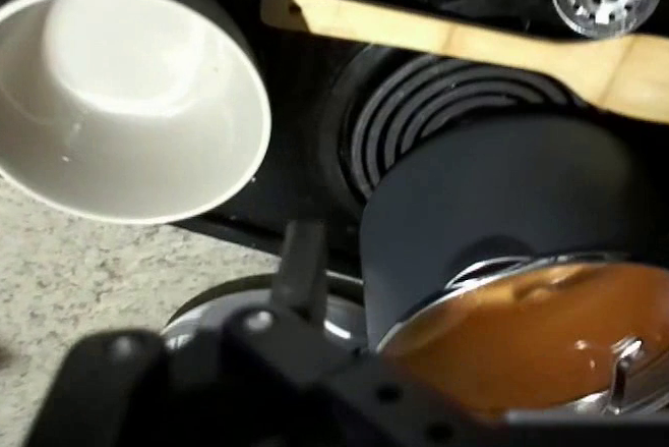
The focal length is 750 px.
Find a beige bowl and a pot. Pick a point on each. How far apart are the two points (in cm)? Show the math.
Beige bowl: pixel (115, 102), depth ~ 46.9 cm
Pot: pixel (511, 192), depth ~ 43.5 cm
Gap in the image plane ~ 25.0 cm
Depth gap = 46.9 - 43.5 = 3.4 cm
Straight-line distance = sqrt(gap in the image plane**2 + depth gap**2) = sqrt(25.0**2 + 3.4**2) = 25.2 cm
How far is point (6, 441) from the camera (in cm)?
82.9
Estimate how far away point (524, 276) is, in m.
0.39
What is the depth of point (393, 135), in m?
0.51
